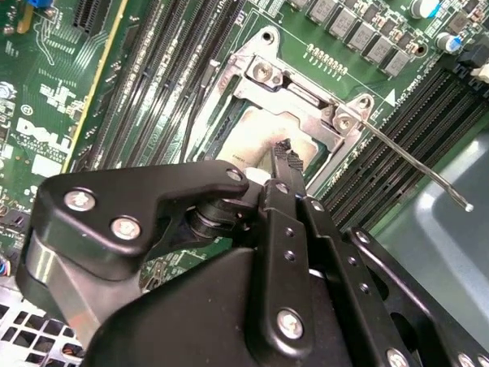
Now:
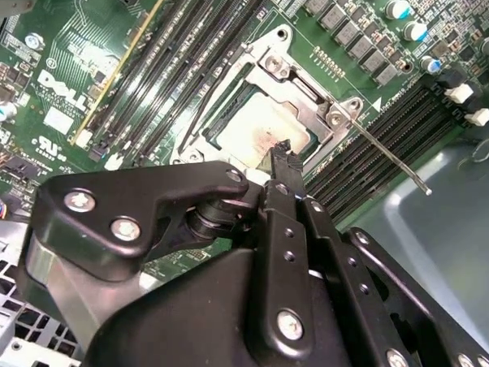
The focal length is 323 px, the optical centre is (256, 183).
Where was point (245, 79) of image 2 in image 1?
[234, 94]
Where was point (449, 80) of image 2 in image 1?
[475, 58]
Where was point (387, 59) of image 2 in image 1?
[395, 45]
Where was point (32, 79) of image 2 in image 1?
[12, 130]
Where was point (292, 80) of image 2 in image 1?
[286, 87]
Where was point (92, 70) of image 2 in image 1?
[69, 110]
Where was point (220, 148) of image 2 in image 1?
hidden
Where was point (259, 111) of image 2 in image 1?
[255, 127]
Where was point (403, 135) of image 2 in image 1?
[426, 128]
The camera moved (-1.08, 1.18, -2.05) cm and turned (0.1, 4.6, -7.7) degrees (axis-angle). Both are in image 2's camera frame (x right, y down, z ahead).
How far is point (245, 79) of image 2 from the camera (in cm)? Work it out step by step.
In image 1: (234, 94)
Lens distortion: small
Corrected for the turn = (234, 94) rotated by (-0.1, -4.6, 7.7) degrees = (220, 90)
Shift in x = 220 - 245 = -25 px
Pixels from centre = 220 - 256 = -36 px
Depth = (focal length · move right - pixels from centre · move ahead) / shift = (323 · (-1.08) - (-36) · (-2.05)) / (-25) = (-348.84 - 73.8) / (-25) = -422.64 / (-25) = 16.9 cm
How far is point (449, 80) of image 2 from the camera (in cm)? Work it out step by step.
In image 1: (475, 58)
Lens distortion: small
Corrected for the turn = (475, 58) rotated by (-0.1, -4.6, 7.7) degrees = (453, 92)
Shift in y = 92 - 80 = 12 px
Pixels from centre = 92 - 183 = -91 px
Depth = (focal length · move down - pixels from centre · move ahead) / shift = (323 · 1.18 - (-91) · (-2.05)) / 12 = (381.14 - 186.55) / 12 = 194.59 / 12 = 16.2 cm
